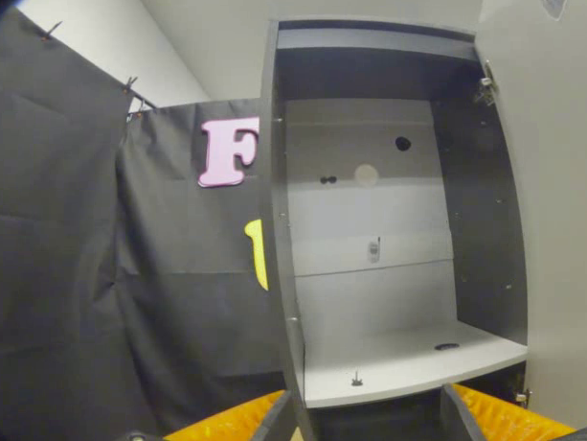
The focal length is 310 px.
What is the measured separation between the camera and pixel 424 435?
423 mm

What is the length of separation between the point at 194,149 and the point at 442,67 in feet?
3.33

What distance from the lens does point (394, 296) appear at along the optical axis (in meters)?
0.66

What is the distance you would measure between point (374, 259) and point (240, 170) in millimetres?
749

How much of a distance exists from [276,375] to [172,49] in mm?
2833

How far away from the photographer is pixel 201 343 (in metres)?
0.95

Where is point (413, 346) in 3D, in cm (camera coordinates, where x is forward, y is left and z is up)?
(52.1, -22.4, -28.4)

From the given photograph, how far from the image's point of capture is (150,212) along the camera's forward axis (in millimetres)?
1101

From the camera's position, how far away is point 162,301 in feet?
3.25

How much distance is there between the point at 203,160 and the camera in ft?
4.00

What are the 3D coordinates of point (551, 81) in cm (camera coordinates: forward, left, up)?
(27.2, -34.0, 23.7)

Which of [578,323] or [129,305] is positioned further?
[129,305]

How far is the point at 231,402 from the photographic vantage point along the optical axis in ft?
2.93

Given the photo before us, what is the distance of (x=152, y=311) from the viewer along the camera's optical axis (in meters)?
0.98

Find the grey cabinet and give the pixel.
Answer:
(283, 266)

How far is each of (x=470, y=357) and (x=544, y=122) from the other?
45.3cm

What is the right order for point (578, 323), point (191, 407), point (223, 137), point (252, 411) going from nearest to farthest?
1. point (252, 411)
2. point (578, 323)
3. point (191, 407)
4. point (223, 137)

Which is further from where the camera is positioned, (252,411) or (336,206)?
(336,206)
